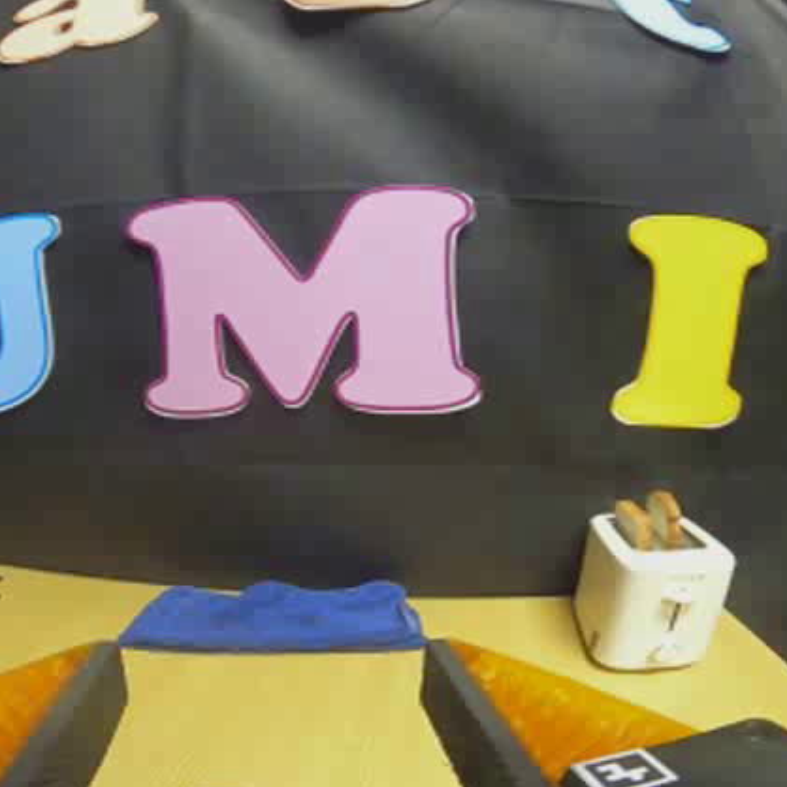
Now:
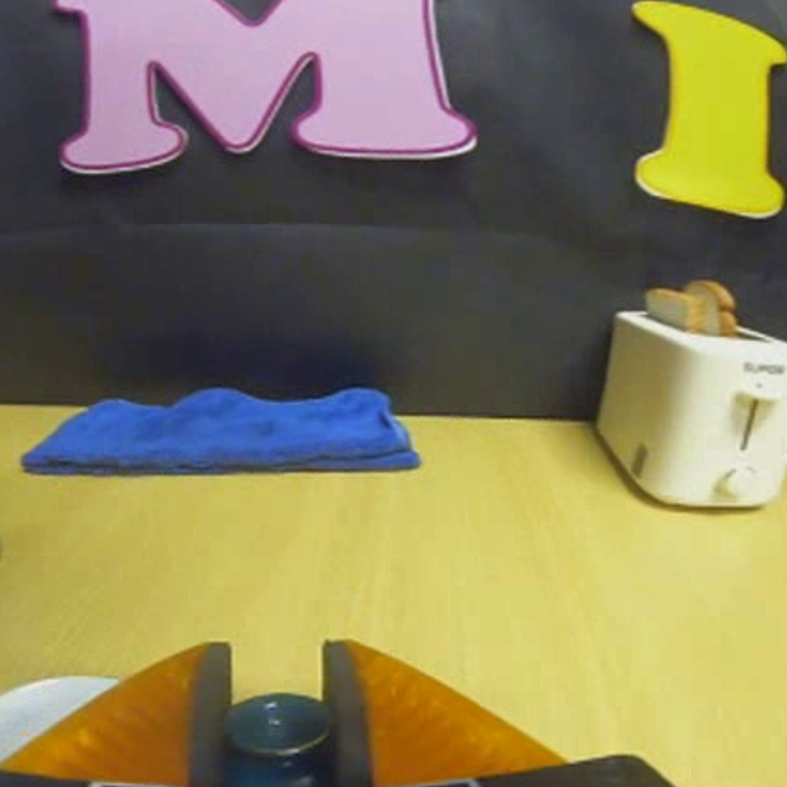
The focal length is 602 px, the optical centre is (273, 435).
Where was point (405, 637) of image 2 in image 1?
[409, 785]
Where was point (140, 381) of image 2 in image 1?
[197, 559]
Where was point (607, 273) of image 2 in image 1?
[584, 486]
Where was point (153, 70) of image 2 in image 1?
[220, 323]
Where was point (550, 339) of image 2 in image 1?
[536, 538]
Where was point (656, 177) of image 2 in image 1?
[629, 407]
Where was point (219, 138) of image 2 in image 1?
[275, 394]
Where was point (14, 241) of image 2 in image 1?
[97, 451]
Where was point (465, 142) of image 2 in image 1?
[472, 396]
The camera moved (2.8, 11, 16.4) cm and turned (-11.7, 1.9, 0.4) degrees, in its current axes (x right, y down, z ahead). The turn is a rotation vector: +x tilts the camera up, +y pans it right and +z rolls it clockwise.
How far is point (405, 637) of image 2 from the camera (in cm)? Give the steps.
Same point in image 1: (409, 785)
Lens distortion: too large to triangulate
Depth: about 31.2 cm
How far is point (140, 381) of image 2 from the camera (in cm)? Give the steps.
Same point in image 1: (197, 559)
Lens distortion: too large to triangulate
Depth: about 66.7 cm
